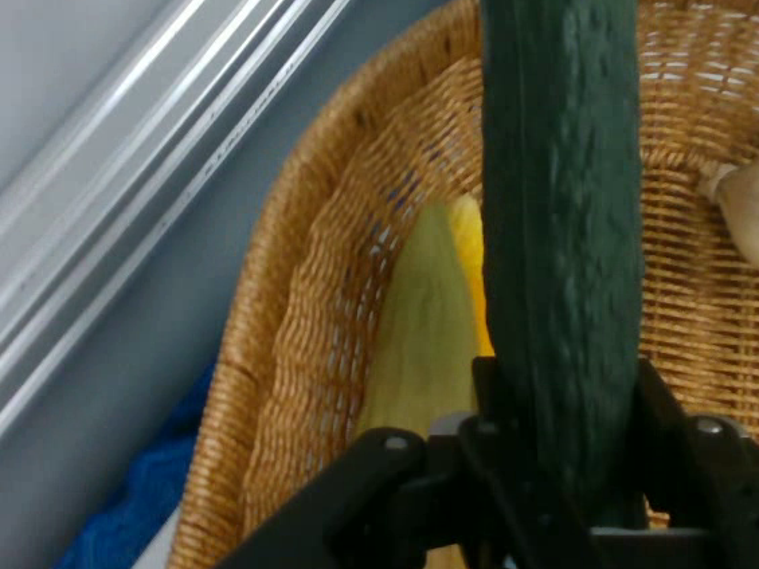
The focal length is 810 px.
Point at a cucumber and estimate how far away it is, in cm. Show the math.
Position in the image: (562, 165)
Opposite edges: (485, 230), (640, 227)
Span in pixels = √((640 - 485)² + (230 - 227)²) = 155 px
Physical span ≈ 2.8 cm
Distance = focal length · physical span / span in pixels = 810 · 2.8 / 155 = 14.6 cm
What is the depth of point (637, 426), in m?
0.150
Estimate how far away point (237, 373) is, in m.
0.240
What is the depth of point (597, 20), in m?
0.136
